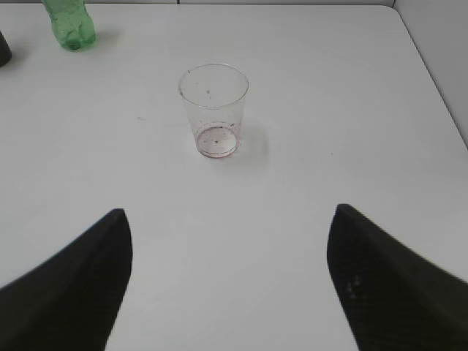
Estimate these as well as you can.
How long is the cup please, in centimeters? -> 10.5 cm
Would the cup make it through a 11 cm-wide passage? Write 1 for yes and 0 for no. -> 1
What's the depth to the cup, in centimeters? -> 41.7 cm
